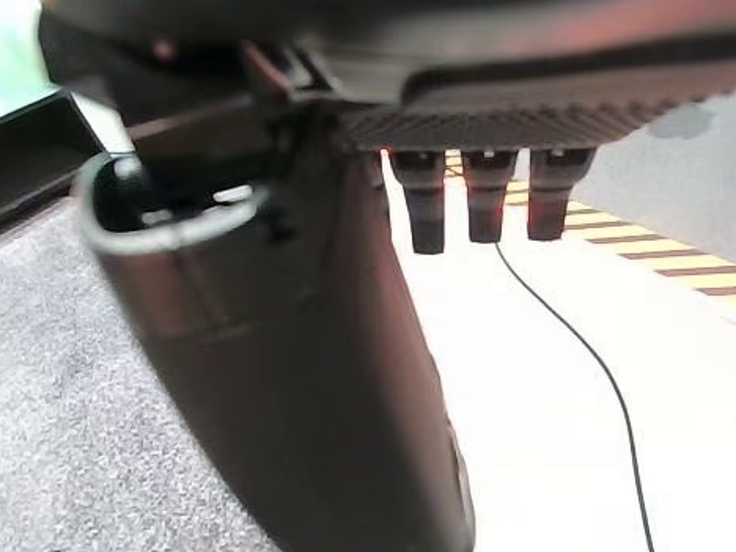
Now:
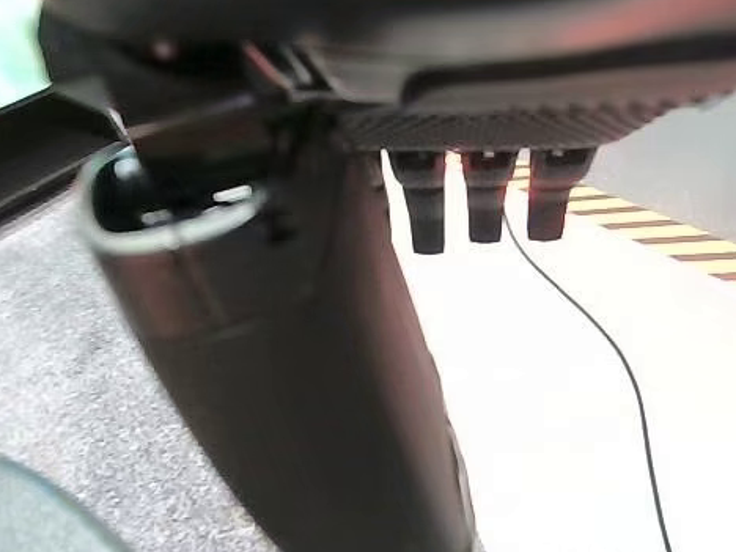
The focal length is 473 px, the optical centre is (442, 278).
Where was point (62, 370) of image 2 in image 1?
[40, 395]
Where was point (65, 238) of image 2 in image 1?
[46, 256]
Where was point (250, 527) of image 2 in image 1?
out of view
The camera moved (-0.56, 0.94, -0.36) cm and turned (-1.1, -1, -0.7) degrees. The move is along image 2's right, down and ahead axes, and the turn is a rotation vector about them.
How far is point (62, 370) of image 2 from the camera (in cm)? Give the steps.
Match in image 1: (40, 395)
Lens distortion: small
Without the rotation = (40, 395) rotated by (1.1, 1, 0.7) degrees = (54, 379)
Disparity in y = 379 - 370 = 9 px, too small to triangulate
Estimated depth ~ 55.0 cm
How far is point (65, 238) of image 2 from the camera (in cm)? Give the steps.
Match in image 1: (46, 256)
Lens distortion: small
Without the rotation = (46, 256) rotated by (1.1, 1, 0.7) degrees = (60, 243)
Disparity in x = 60 - 65 = -5 px, too small to triangulate
Estimated depth ~ 80.1 cm
